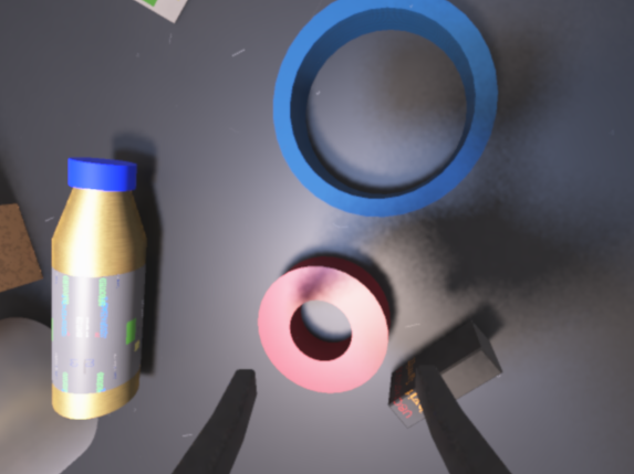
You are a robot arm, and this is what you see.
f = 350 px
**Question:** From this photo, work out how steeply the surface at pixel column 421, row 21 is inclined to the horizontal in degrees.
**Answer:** 90

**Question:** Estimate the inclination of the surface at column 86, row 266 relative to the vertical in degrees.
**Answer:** 61

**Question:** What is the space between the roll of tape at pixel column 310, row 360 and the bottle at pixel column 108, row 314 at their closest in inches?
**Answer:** 2.9

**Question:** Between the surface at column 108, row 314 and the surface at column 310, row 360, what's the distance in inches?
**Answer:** 4.3

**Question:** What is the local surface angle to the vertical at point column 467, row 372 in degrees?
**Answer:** 90

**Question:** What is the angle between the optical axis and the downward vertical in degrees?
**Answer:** 19

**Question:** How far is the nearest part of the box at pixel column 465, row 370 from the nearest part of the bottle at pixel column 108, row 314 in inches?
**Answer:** 5.7

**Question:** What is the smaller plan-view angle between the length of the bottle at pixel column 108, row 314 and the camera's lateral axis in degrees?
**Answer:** 82

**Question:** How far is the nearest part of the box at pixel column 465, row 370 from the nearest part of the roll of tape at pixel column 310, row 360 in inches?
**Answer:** 0.5

